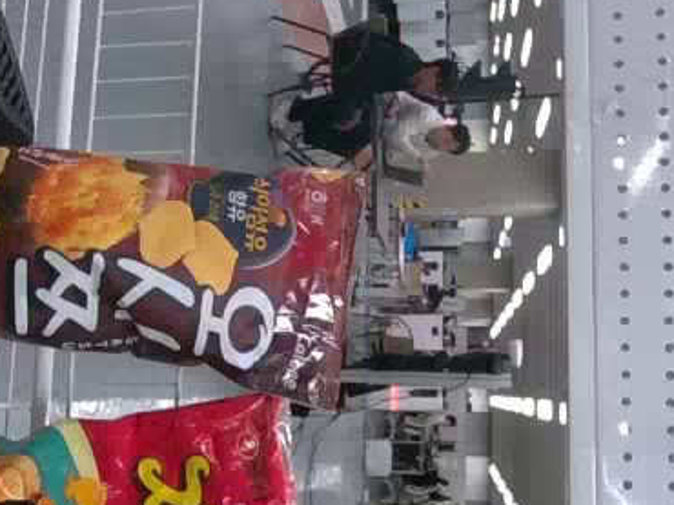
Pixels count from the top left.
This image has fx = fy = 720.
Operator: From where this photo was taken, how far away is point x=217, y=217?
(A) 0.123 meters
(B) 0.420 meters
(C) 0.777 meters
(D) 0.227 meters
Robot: (B) 0.420 meters
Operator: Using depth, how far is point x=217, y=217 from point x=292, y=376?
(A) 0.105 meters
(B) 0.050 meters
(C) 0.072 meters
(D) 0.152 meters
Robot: (A) 0.105 meters
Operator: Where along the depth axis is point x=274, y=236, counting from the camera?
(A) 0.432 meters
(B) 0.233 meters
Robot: (A) 0.432 meters
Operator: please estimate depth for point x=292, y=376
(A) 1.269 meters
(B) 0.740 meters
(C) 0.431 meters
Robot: (C) 0.431 meters
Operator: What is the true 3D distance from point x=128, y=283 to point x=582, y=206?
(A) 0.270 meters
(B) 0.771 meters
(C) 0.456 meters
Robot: (A) 0.270 meters
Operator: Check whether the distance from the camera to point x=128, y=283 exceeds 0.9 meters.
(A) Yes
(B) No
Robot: (B) No
